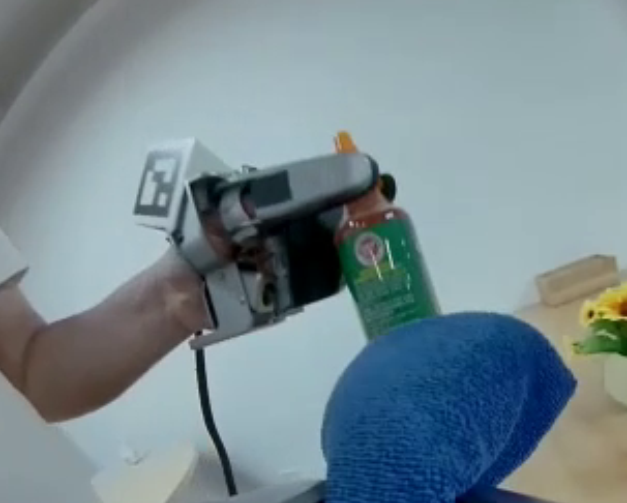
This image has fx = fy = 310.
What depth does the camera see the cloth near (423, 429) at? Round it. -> Its depth is about 8 centimetres.
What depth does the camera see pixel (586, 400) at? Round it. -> Its depth is about 31 centimetres.
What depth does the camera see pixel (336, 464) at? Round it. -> Its depth is about 8 centimetres.
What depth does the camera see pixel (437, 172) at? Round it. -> Its depth is about 89 centimetres.
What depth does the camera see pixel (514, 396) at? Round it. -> Its depth is about 8 centimetres.
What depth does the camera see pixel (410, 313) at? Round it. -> Its depth is about 18 centimetres.
